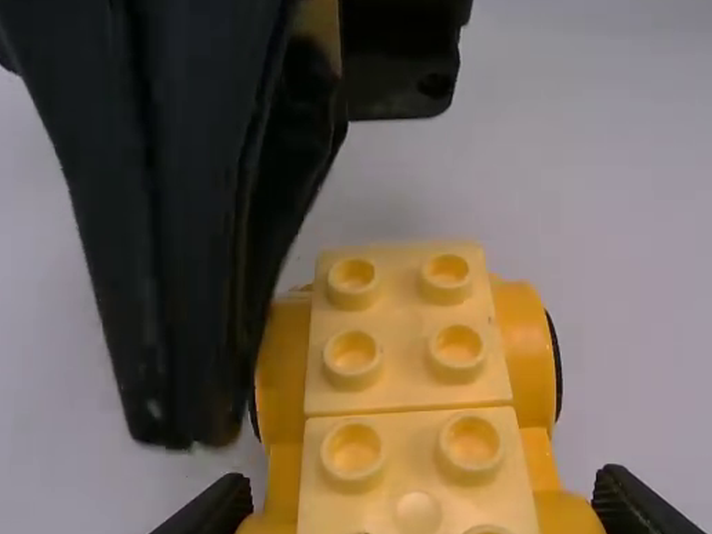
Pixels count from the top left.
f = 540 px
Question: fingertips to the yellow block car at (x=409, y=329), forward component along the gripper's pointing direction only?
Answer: 8 millimeters.

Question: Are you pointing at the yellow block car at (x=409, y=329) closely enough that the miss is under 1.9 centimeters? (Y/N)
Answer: N.

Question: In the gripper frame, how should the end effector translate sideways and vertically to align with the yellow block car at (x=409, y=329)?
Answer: 2 millimeters to the left, then 30 millimeters up.

